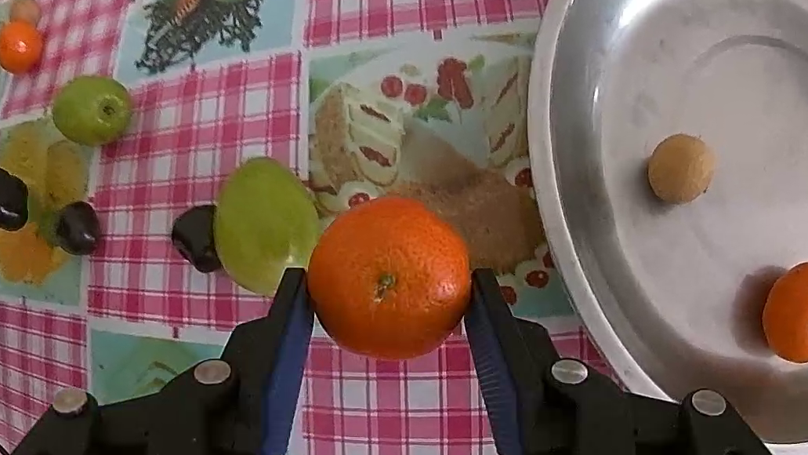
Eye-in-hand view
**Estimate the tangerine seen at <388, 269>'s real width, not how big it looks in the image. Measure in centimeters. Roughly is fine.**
Around 4 cm, I'd say.

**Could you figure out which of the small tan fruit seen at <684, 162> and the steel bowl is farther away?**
The steel bowl.

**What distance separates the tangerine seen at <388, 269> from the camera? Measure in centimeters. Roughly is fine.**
I'd estimate 10 cm.

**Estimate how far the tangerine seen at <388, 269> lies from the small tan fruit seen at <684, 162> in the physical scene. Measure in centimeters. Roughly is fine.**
About 11 cm, straight-line.

